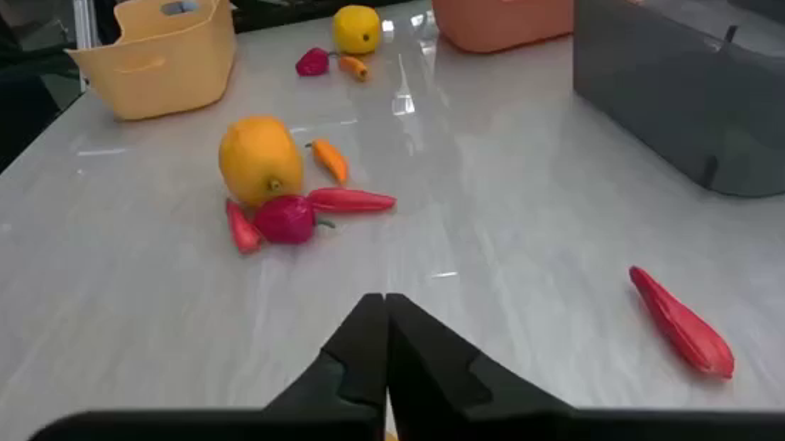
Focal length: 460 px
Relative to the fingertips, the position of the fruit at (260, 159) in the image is higher.
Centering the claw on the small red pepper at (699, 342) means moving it 5.3 inches to the right and 2.0 inches down.
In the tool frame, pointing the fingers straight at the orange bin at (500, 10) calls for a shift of 5.3 inches to the right and 3.8 inches up.
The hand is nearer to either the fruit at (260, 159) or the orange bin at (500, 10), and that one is the fruit.
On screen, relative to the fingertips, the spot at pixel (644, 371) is lower.
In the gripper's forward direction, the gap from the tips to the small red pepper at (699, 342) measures 2.4 inches.
